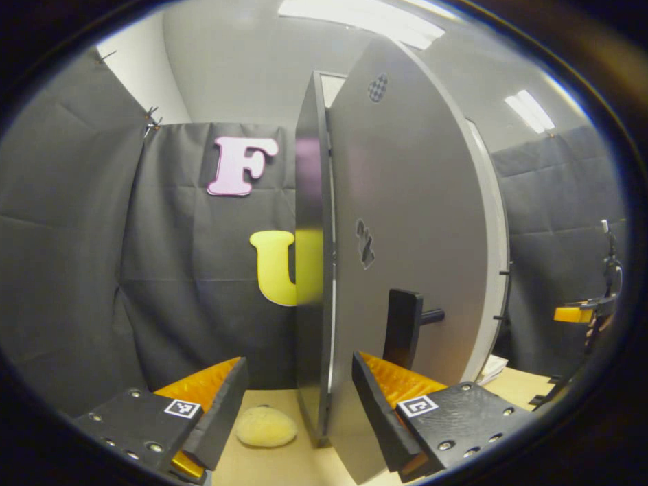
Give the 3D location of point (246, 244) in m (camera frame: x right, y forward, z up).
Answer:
(-0.302, 0.814, -0.007)

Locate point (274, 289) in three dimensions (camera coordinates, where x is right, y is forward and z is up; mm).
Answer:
(-191, 819, -205)

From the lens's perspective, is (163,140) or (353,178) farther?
(163,140)

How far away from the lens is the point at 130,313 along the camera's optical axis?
0.521 metres

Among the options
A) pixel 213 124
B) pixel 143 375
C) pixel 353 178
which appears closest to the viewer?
pixel 353 178

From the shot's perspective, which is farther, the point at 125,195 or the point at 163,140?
the point at 163,140

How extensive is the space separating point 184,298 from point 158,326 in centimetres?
16.5

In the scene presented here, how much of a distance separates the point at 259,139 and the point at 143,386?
4.281 feet

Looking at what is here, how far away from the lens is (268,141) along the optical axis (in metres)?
0.931

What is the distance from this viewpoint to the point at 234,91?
1.540 meters

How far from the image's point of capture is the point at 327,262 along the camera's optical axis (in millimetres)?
388

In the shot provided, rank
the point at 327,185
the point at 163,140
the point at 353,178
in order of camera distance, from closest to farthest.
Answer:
the point at 353,178, the point at 327,185, the point at 163,140

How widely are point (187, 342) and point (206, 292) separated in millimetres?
240

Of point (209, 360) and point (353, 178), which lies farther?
point (209, 360)

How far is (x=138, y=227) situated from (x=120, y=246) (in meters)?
0.111

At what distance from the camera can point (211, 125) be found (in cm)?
83.1

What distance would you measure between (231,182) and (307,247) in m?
0.561

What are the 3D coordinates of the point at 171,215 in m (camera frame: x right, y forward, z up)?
(-0.578, 0.686, 0.126)

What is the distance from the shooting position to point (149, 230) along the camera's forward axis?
2.067ft

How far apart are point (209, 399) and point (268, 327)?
30.73 inches

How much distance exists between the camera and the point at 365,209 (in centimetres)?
29.8

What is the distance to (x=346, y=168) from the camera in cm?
35.0

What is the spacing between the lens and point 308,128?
18.60 inches
